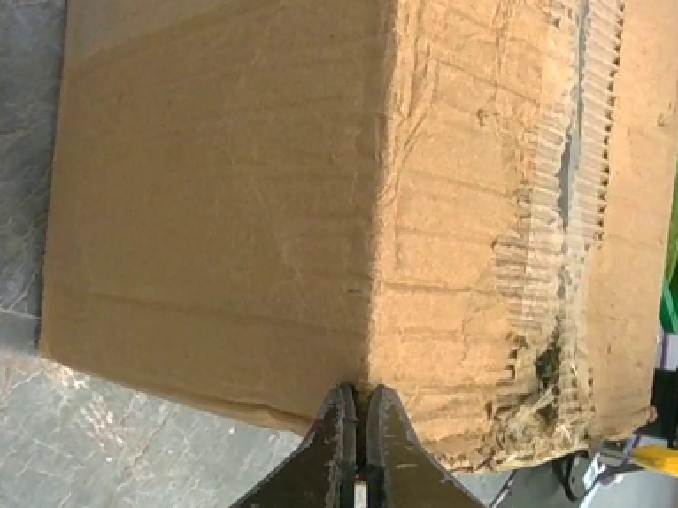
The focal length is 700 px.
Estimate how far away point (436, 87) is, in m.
0.15
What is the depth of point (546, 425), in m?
0.20
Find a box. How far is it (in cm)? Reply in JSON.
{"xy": [370, 117], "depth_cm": 13.7}
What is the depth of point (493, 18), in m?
0.16
